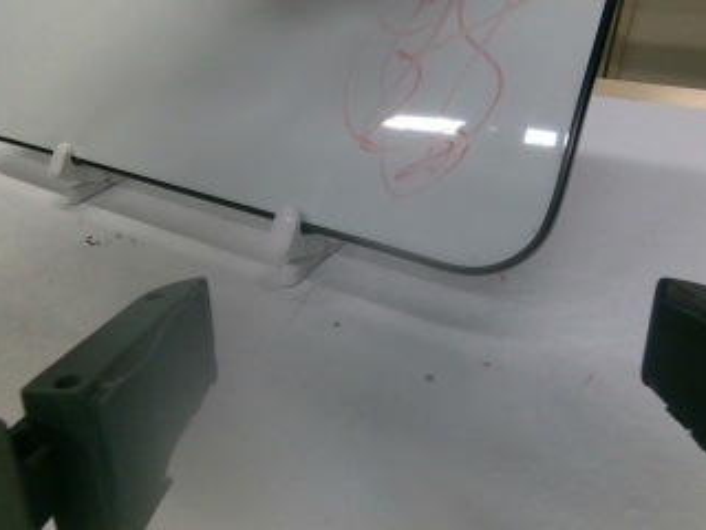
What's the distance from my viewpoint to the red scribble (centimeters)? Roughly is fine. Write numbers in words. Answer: Nineteen centimetres.
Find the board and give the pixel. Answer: (x=210, y=124)
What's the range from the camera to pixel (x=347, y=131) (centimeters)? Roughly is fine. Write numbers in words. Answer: Twenty centimetres.
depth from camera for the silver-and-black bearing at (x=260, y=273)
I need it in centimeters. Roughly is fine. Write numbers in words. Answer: Not in frame.
